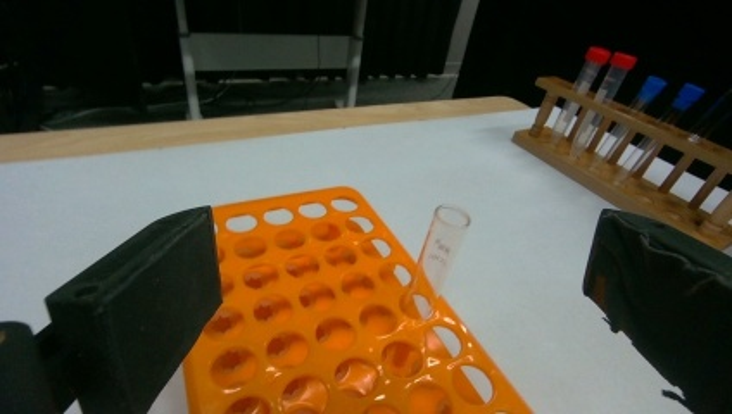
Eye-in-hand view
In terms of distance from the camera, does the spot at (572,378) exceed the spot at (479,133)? no
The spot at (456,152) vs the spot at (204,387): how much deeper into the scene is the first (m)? 0.300
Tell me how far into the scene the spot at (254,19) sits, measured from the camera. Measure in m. 1.751
